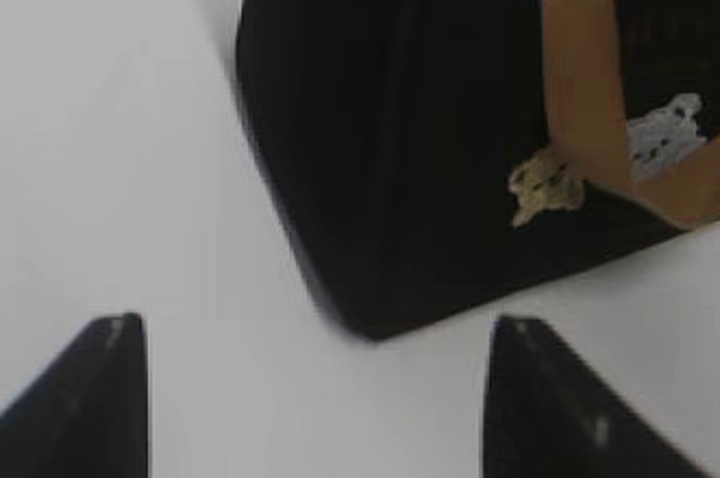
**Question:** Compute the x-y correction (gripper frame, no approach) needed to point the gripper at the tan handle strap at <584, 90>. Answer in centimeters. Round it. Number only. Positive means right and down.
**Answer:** [8, 3]

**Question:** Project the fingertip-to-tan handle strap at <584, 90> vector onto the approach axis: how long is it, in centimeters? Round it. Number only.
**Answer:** 19

